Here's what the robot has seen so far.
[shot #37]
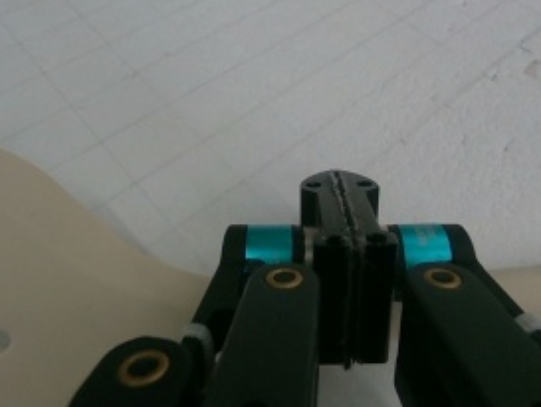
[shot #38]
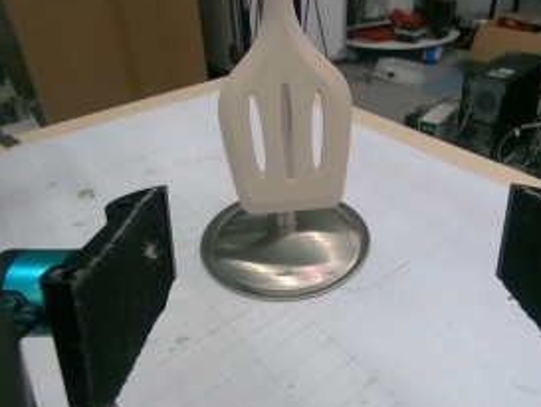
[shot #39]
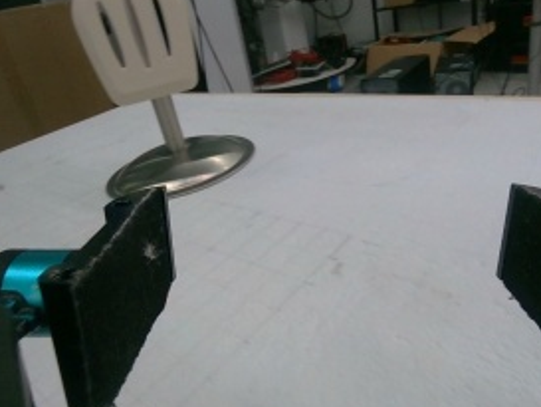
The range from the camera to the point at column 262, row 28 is 131.7 inches.
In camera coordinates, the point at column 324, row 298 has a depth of 8.7 inches.
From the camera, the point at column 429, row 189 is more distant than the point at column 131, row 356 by 8.3 inches.
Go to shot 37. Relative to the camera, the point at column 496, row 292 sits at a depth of 2.8 inches.
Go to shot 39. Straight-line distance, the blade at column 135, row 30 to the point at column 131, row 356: 11.5 inches.
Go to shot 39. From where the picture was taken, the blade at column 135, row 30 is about 12.6 inches away.
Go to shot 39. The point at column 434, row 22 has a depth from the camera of 126.0 inches.
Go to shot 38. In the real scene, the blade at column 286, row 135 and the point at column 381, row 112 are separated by 84.9 inches, point to point.
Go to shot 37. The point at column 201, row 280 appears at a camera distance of 3.8 inches.
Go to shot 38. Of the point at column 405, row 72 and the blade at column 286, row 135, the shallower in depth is the blade at column 286, row 135.
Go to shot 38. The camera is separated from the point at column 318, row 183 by 10.4 inches.
